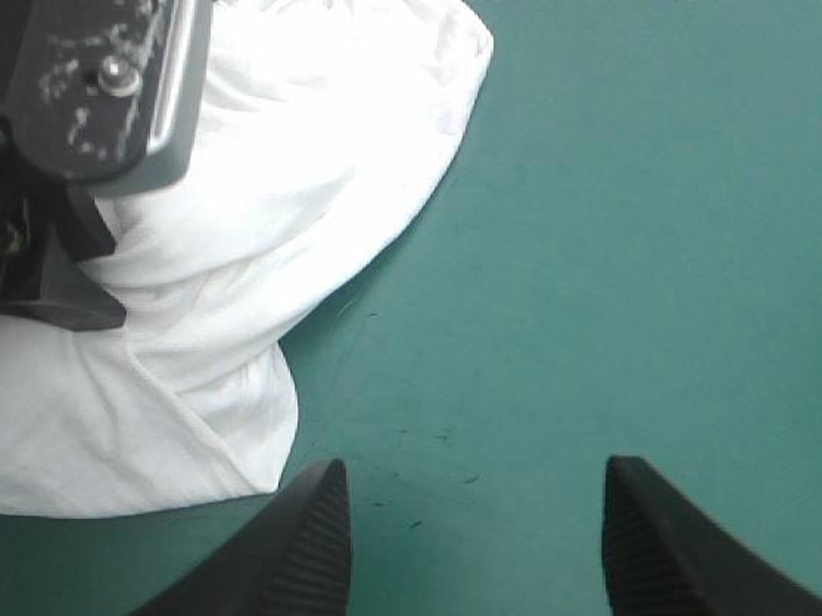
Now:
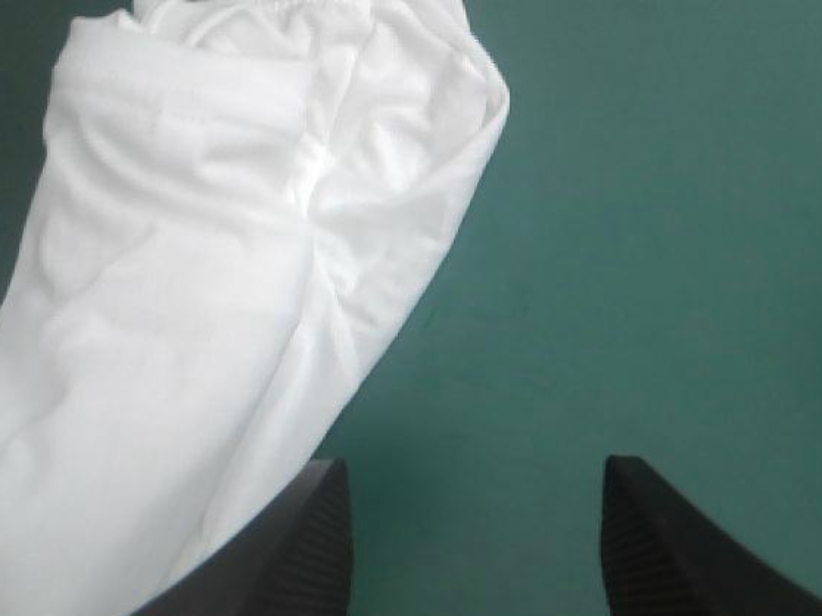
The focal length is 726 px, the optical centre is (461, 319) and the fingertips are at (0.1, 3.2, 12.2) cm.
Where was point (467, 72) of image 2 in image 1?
[460, 22]
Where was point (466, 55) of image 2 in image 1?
[459, 13]
